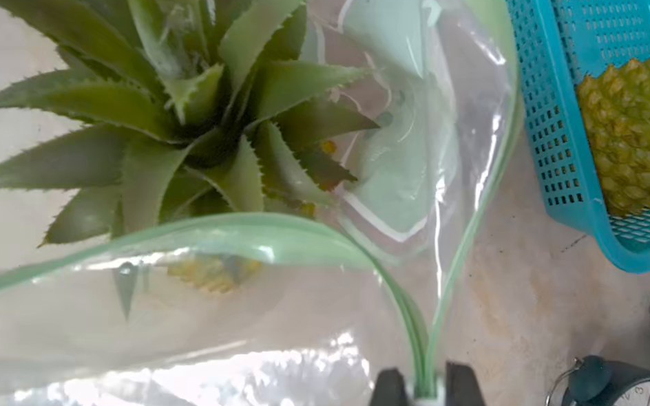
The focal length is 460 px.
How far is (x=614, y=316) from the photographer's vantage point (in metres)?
0.391

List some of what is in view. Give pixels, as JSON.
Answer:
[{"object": "pineapple", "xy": [176, 95]}]

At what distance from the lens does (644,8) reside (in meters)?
0.432

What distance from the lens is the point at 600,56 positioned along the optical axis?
0.419m

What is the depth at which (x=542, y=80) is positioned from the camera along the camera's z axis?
335 mm

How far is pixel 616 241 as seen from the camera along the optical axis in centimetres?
28.4

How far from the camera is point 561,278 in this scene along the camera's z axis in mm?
387

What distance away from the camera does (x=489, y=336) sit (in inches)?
14.71

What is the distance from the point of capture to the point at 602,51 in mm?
419
